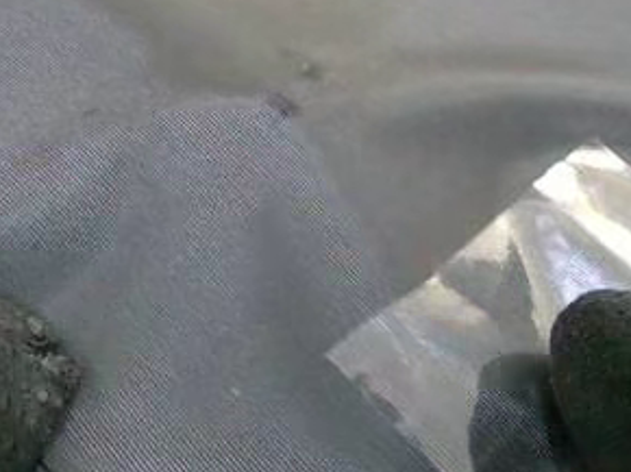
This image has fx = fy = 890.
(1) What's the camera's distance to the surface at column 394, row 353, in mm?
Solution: 109 mm.
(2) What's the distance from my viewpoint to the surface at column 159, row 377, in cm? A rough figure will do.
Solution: 10 cm.
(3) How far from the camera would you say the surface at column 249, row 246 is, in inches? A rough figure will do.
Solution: 4 in.
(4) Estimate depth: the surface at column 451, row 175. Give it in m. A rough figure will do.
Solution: 0.13 m.
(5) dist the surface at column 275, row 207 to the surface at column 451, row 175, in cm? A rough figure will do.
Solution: 3 cm.
